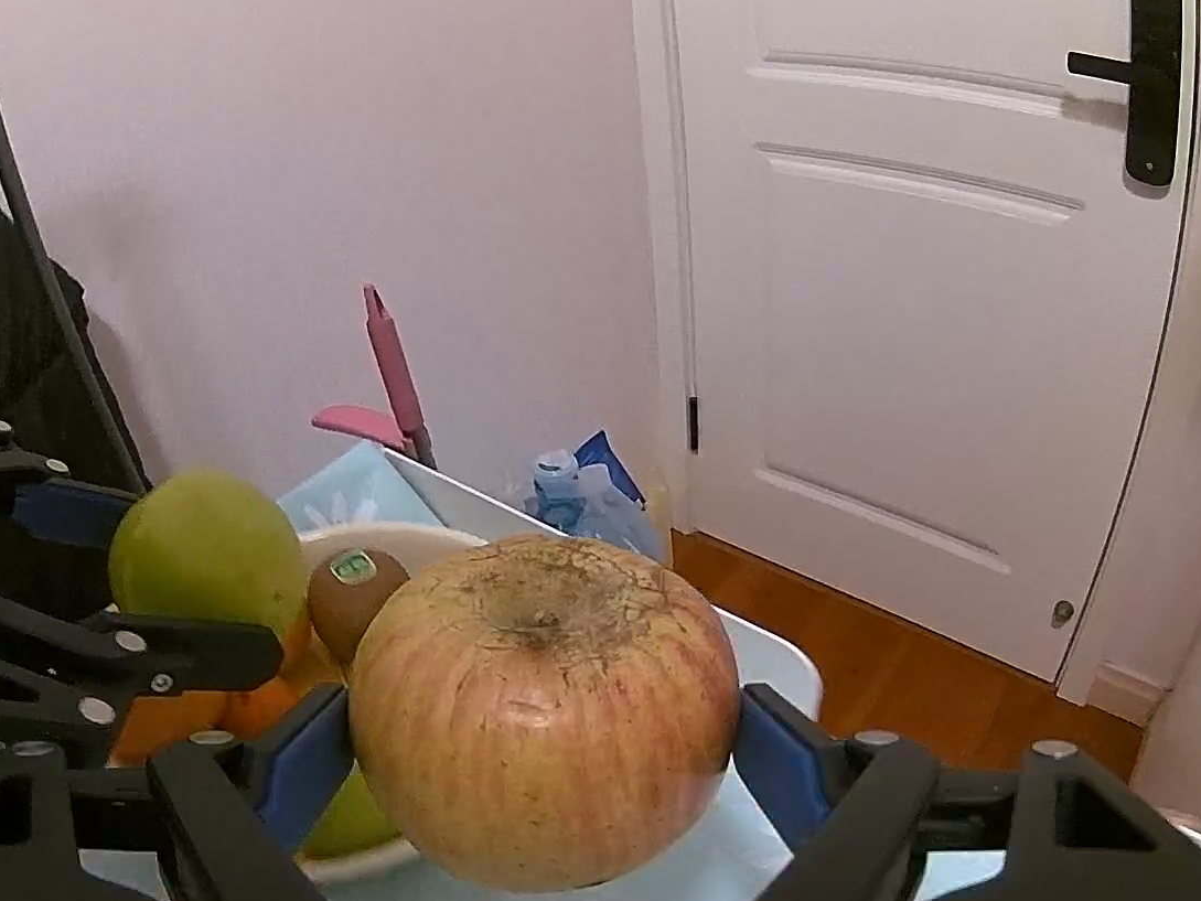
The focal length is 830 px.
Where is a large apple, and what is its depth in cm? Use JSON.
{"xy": [542, 711], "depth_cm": 11.1}
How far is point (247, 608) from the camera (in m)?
0.20
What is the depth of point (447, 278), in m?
1.06
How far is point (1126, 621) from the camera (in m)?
1.02
